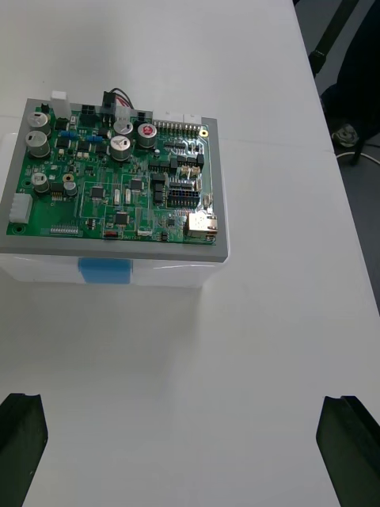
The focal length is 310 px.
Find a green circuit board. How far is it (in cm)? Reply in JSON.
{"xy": [124, 201], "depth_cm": 27.2}
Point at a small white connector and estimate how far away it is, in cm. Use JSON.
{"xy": [21, 207], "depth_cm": 24.6}
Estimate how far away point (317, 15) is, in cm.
230.5
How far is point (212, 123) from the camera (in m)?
0.324
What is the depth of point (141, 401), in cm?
33.9
